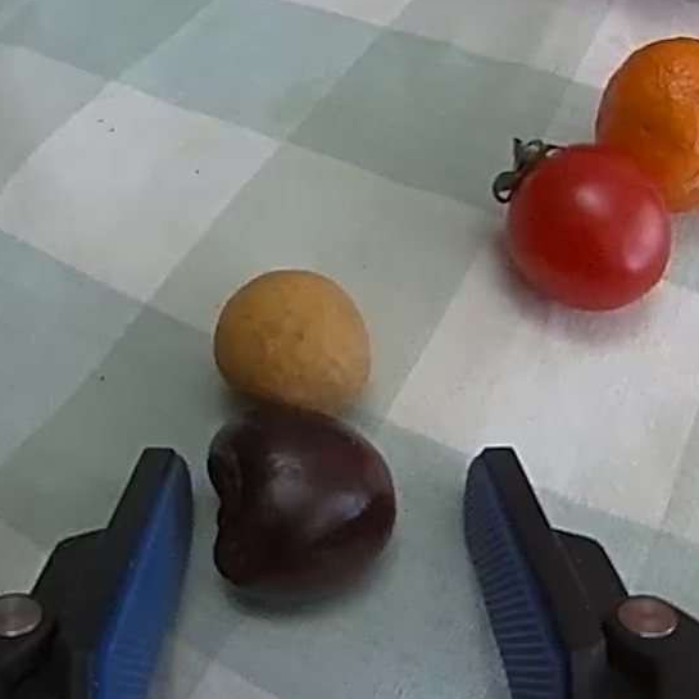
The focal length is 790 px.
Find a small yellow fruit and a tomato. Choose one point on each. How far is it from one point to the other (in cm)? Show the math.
Small yellow fruit: at (290, 331), depth ≈ 12.6 cm
Tomato: at (589, 221), depth ≈ 13.2 cm
Gap in the image plane ≈ 5.5 cm
Depth gap = 13.2 − 12.6 = 0.6 cm
Distance = √(gap in the image plane² + depth gap²) = √(5.5² + 0.6²) = 5.5 cm
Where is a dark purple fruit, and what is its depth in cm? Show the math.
Position in the image: (304, 488)
Edge pixels: (219, 507), (393, 495)
Apparent size = √((393 − 219)² + (507 − 495)²) = 174 px
Real size ≈ 2.5 cm
Depth = focal length × real size ÷ apparent size = 790 × 2.5 ÷ 174 = 11.4 cm
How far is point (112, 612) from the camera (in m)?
0.076
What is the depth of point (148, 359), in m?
0.147
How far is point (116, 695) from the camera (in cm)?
7.0
